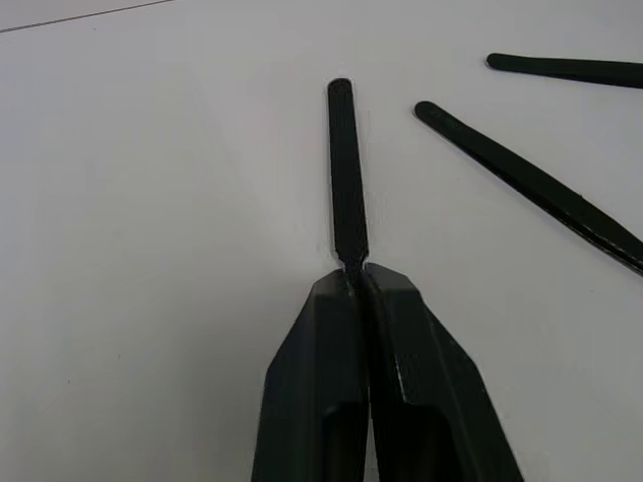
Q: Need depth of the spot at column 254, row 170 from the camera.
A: Estimated at 0.122 m.
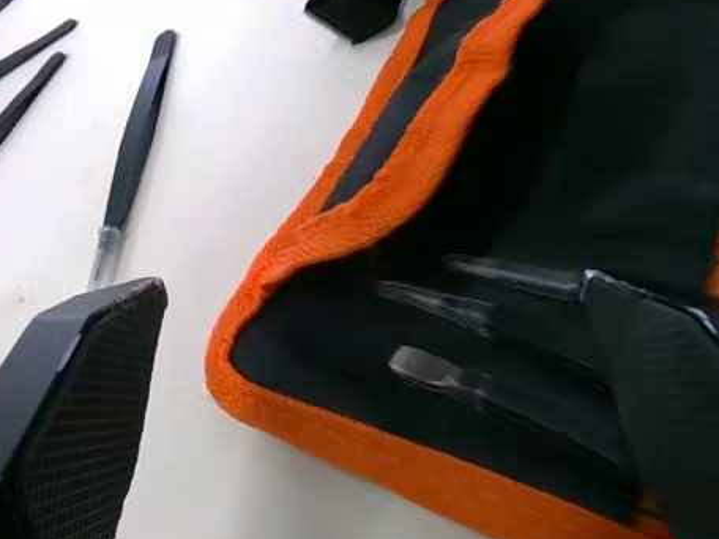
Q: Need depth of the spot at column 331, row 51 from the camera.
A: Estimated at 0.197 m.
